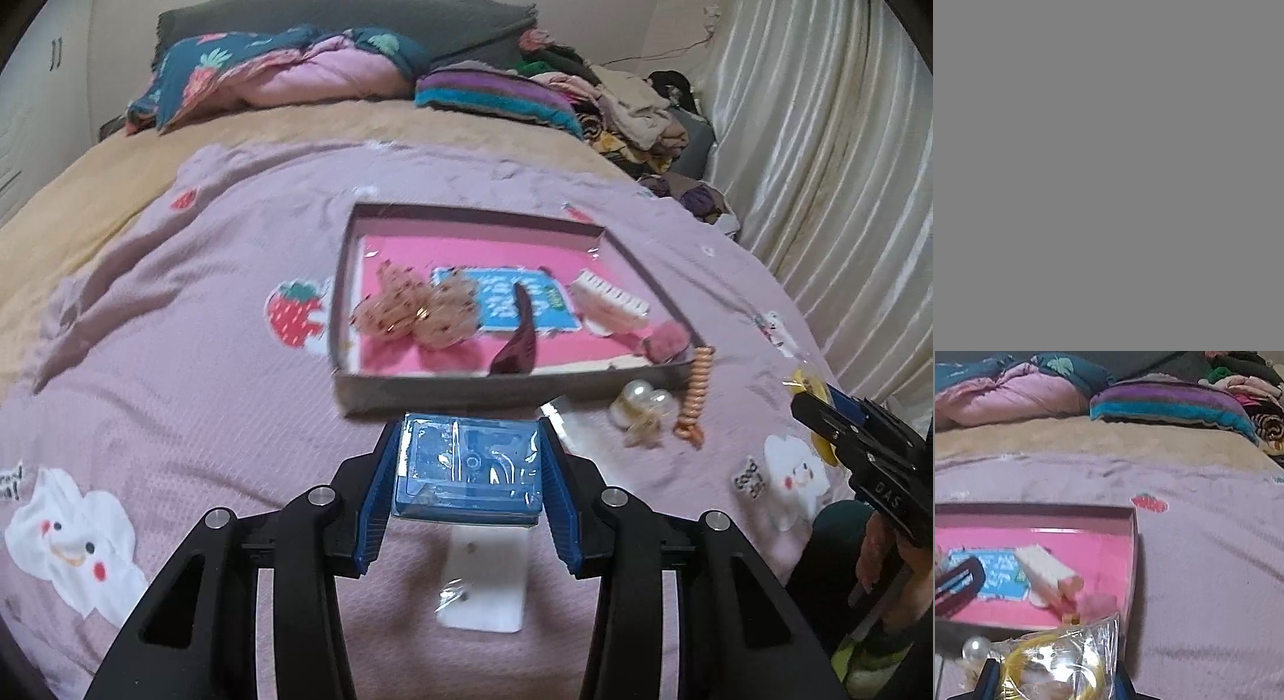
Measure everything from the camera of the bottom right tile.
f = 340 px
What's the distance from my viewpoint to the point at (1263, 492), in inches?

23.3 inches.

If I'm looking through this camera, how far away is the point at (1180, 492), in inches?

21.8 inches.

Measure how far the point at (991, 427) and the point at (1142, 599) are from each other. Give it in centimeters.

114.3 centimeters.

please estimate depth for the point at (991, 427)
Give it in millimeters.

1232 millimeters.

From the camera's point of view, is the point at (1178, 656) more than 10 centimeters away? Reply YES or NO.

YES.

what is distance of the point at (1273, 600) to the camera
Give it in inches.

12.3 inches.

